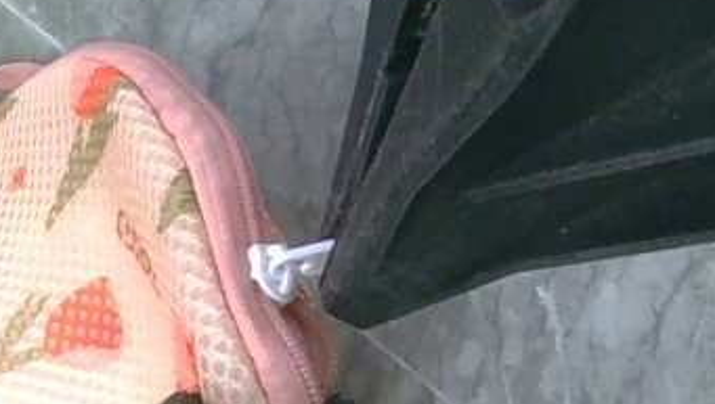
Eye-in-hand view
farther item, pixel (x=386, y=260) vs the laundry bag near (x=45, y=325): The laundry bag near (x=45, y=325).
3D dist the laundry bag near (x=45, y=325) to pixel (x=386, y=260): 9cm.
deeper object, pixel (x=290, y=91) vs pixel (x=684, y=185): Pixel (x=290, y=91).
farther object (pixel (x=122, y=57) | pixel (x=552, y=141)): Pixel (x=122, y=57).
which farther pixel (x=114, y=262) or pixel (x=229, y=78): Pixel (x=229, y=78).
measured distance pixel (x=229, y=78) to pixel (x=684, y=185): 17cm.
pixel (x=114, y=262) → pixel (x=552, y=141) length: 10cm.
